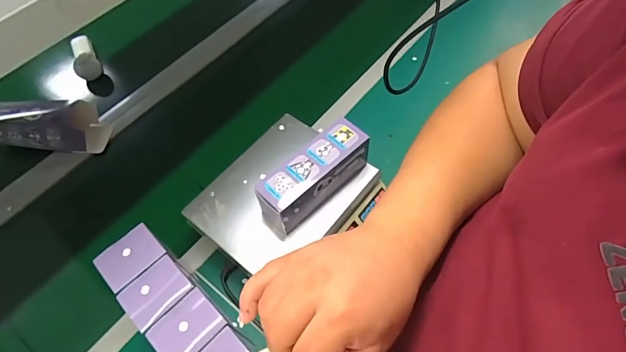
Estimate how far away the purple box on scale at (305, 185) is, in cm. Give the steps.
Edge pixels: (263, 217), (363, 131)
True size ~ 21.8 cm
Size in the image = sqrt((363 - 263)**2 + (217 - 131)**2) = 132 px
Focal length ~ 380 px
Distance = focal length * true size / size in the image = 380 * 21.8 / 132 = 62.8 cm
